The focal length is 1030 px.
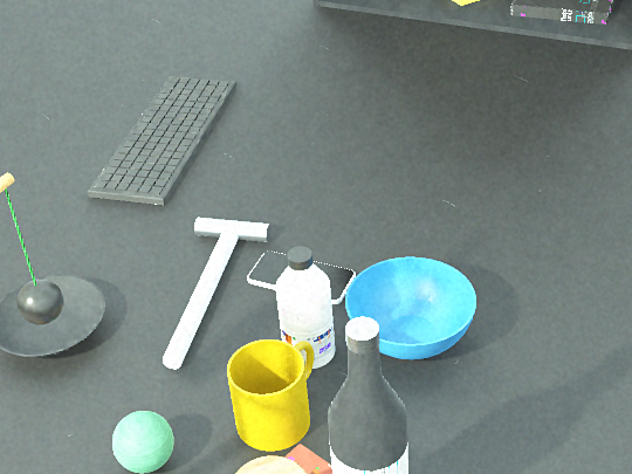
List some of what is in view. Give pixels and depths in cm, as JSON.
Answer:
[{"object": "bowl", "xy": [56, 334], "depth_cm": 137.0}, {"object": "ball", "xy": [143, 441], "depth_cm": 114.2}, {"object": "keyboard", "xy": [163, 141], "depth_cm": 169.4}]

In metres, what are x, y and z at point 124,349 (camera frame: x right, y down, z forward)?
(-0.251, 0.148, 1.345)

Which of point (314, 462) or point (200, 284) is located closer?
point (314, 462)

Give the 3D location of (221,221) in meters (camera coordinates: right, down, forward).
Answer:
(-0.138, -0.022, 1.499)

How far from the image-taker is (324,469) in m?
1.172

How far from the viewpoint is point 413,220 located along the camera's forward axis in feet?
4.963

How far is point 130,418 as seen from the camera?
45.71 inches

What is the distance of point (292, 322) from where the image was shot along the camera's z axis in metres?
1.250

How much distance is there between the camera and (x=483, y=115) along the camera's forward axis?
67.58 inches

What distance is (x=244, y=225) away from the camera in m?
1.489

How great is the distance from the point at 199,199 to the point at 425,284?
1.364ft

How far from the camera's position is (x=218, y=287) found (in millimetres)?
1427

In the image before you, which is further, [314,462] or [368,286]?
[368,286]

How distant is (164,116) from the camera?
5.764 feet

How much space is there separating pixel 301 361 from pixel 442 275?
0.862 feet

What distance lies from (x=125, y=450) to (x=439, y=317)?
442 millimetres

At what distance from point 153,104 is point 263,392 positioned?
71.0 cm
